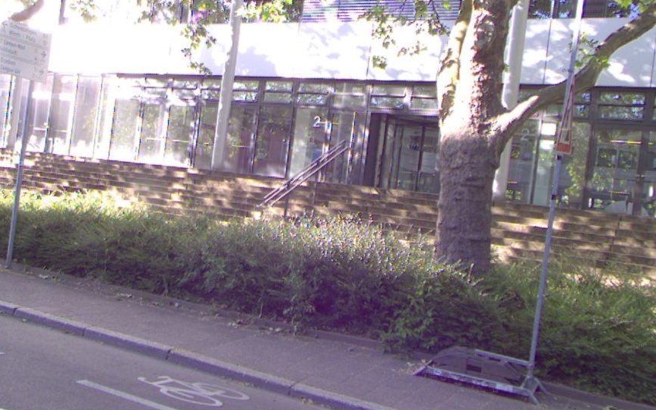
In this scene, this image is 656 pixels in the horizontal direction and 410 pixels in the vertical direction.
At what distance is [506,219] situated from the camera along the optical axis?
53.0ft

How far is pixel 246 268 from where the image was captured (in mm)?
9948

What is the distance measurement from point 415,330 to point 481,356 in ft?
2.92

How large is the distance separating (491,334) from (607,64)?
347cm

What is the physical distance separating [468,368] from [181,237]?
4.34 meters

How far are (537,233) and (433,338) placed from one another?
790 cm

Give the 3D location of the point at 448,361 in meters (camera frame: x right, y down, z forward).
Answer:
(1.15, 1.48, 7.55)

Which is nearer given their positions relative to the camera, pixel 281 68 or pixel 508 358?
pixel 508 358

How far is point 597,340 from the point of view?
7.89 meters

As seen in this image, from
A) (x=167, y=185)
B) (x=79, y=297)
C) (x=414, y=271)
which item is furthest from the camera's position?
(x=167, y=185)

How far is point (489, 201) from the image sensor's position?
8.95 metres

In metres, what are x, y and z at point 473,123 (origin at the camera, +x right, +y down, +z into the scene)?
(1.63, -0.90, 8.89)

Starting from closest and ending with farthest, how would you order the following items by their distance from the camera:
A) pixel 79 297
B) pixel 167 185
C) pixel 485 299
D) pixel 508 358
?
pixel 508 358 < pixel 485 299 < pixel 79 297 < pixel 167 185

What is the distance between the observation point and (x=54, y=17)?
93.4 feet

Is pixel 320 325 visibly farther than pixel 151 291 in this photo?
No

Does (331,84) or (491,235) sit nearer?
(491,235)

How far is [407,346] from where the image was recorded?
838 centimetres

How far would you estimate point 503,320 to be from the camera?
8176 mm

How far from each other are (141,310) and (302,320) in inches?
79.4

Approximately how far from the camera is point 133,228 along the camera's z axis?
35.6 ft

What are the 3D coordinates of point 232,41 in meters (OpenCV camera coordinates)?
(-2.62, -4.28, 20.26)

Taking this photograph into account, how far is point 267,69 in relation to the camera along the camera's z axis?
24.1 m

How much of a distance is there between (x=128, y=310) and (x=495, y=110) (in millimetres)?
4950
